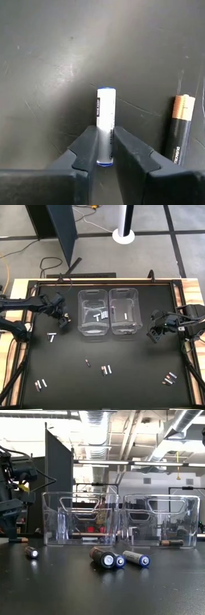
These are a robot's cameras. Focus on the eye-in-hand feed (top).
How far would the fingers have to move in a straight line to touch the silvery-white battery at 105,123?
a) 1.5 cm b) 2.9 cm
a
